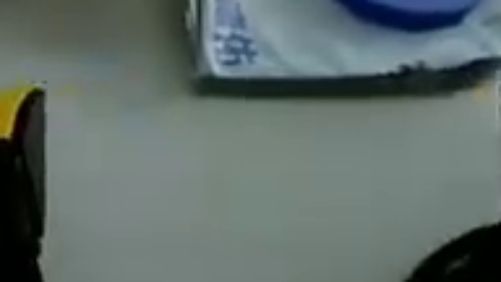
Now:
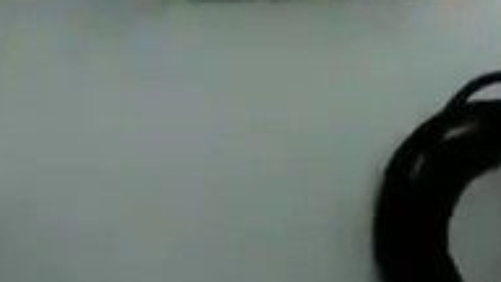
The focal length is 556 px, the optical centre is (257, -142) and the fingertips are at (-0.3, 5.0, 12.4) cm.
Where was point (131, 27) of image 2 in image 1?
[124, 120]
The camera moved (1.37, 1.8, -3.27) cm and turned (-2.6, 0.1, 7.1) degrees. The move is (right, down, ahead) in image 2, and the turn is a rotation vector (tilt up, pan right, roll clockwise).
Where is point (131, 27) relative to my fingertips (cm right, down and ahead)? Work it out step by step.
Same point in image 1: (124, 120)
Lens distortion: too large to triangulate
Estimated depth ~ 19.3 cm
Right of the camera ~ -4.6 cm
Down from the camera ~ 6.2 cm
Offset = (right, down, depth) - fingertips = (-4.6, 6.2, 19.3) - (-0.3, 5.0, 12.4) = (-4.3, 1.2, 6.9) cm
Would closing now pinch that exact spot? no
